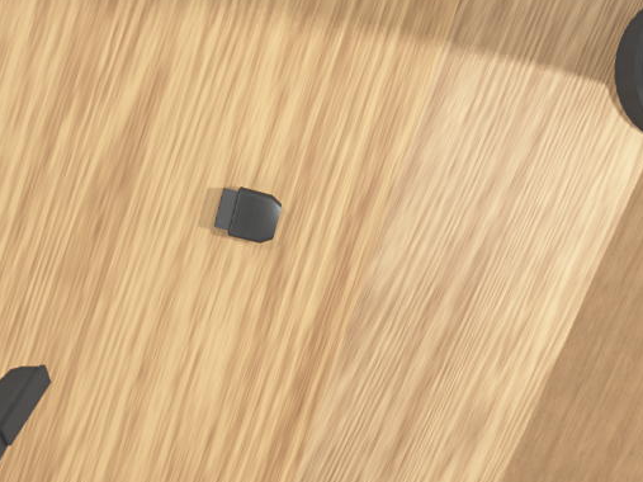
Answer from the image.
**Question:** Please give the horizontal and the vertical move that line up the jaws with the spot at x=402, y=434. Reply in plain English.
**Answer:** To point right at the spot at x=402, y=434, I need to shift 1.2 inches to the right and 8.3 inches down.

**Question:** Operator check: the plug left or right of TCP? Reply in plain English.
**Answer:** Horizontally, the plug is offset from the gripper to the left.

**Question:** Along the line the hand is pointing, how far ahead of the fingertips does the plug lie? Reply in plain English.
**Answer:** The along-axis distance from the fingertips to the plug works out to 7.8 inches.

